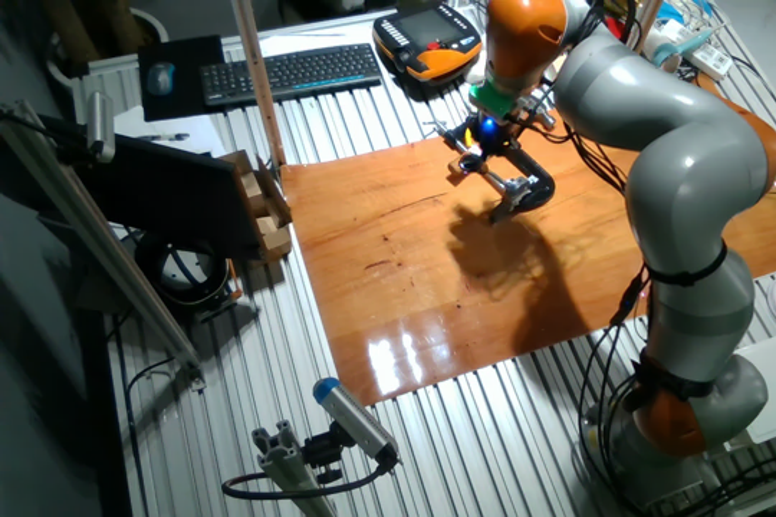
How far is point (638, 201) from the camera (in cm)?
80.4
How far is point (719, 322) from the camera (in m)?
0.878
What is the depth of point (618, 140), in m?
0.913
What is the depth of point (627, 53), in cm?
90.1
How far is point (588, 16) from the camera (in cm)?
102.9
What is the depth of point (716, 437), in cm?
94.9
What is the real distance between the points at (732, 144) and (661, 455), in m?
0.469
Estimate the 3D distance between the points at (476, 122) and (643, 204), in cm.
58.7
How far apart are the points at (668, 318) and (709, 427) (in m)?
0.176
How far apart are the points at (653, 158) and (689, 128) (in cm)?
7.9
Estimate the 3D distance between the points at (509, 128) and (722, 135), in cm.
50.9
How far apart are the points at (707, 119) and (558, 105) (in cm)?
22.1
